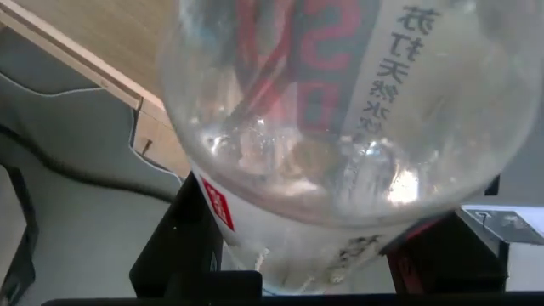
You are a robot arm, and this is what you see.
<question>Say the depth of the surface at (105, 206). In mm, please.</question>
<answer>Approx. 932mm</answer>
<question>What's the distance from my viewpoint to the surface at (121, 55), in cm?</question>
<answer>Approx. 33.7cm</answer>
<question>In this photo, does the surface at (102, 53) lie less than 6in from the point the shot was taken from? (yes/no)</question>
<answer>No</answer>
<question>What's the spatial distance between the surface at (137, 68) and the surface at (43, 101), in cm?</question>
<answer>Approx. 77.4cm</answer>
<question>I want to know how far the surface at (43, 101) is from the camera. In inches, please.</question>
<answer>Approx. 34.6in</answer>
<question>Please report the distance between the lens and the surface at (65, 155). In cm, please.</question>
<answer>Approx. 89.1cm</answer>
